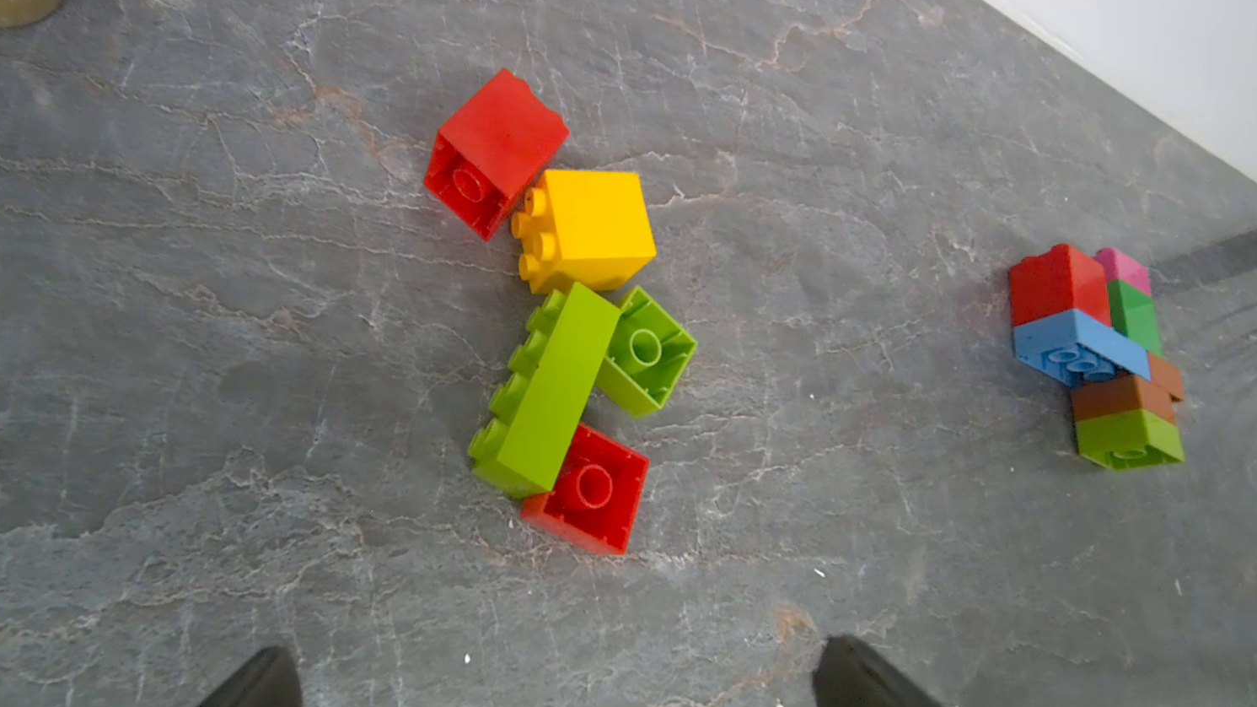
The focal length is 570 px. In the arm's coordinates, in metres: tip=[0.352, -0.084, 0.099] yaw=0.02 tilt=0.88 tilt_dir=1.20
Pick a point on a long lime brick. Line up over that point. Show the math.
Long lime brick: pixel (550, 391)
Where the gripper would land: (430, 623)
Error right in the image: about 0.026 m
Error up in the image: about 0.064 m
Image right, in the arm's axes = (cos(yaw), sin(yaw)) = (cos(0.02), sin(0.02)) = (1.000, 0.020)
Image up, in the arm's axes = (-sin(yaw), cos(yaw)) = (-0.020, 1.000)
Move = error right * image right + error up * image up = 0.026 * (1.000, 0.020) + 0.064 * (-0.020, 1.000) = (0.025, 0.065) m
New position = tip + move = (0.352, -0.084) + (0.025, 0.065) = (0.377, -0.019) m
Distance to move = sqrt(0.025^2 + 0.065^2) = 0.070 m
Already lined up (within 0.02 m)? 0.070 >= 0.02, so no
